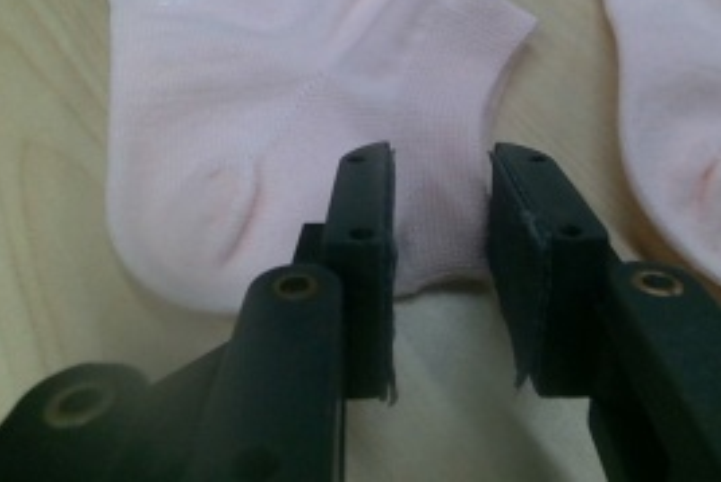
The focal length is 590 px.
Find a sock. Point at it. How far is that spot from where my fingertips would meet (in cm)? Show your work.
Where the fingertips would meet: at (438, 192), depth ≈ 11.2 cm
Sock: at (310, 44), depth ≈ 12.9 cm
Ahead = object depth - fingertip depth = 12.9 - 11.2 = 1.7 cm
Right of the fingertips ≈ -2.7 cm
Down from the fingertips ≈ -3.2 cm
Straight-line distance = √(ahead² + right² + down²) = √(1.7² + (-2.7)² + (-3.2)²) = 4.5 cm
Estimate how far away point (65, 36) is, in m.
0.144
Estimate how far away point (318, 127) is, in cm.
11.2
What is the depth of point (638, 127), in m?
0.128
